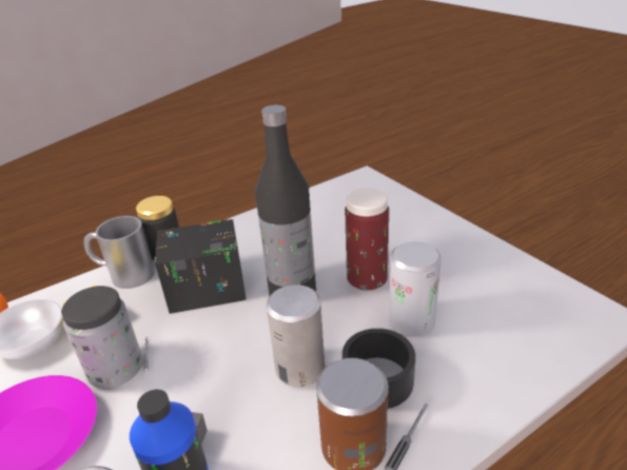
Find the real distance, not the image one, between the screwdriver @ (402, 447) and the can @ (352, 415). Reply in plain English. I'd say 4.4 inches.
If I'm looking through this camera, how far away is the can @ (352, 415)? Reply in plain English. 20.3 inches, roughly.
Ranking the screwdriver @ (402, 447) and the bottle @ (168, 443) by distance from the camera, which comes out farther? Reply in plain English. The screwdriver, by depth.
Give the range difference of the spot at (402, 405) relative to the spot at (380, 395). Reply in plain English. The spot at (402, 405) sits 4.8 inches further back.
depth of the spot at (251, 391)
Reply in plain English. It's about 26.8 inches away.
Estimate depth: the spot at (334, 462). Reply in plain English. Close to 22.5 inches.
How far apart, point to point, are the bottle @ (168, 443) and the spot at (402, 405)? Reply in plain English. It comes to 11.2 inches.
